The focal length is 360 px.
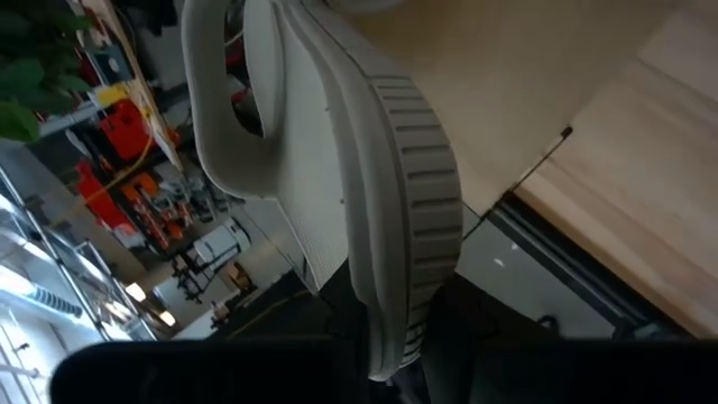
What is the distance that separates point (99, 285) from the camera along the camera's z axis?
455.4 centimetres

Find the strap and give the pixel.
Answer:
[214,125]

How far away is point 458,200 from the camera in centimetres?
7.7

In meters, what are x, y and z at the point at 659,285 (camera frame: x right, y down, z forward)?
(0.295, 0.079, 0.357)

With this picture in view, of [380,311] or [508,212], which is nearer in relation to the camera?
[380,311]

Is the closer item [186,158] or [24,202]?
[186,158]

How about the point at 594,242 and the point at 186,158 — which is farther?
the point at 186,158

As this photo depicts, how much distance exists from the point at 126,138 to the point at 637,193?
9.587 feet

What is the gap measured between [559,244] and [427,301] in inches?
15.11

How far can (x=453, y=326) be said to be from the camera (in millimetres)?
68

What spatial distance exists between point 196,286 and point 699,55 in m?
5.68

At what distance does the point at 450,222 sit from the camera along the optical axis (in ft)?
0.25

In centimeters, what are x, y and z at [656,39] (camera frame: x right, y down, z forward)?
(20.6, -11.6, 25.1)

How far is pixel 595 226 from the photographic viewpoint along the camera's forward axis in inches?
14.45

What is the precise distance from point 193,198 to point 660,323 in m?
3.23

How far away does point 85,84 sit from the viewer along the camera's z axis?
14.21 inches

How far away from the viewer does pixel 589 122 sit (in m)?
0.32

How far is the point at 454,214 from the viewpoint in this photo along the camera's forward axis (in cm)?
7.6
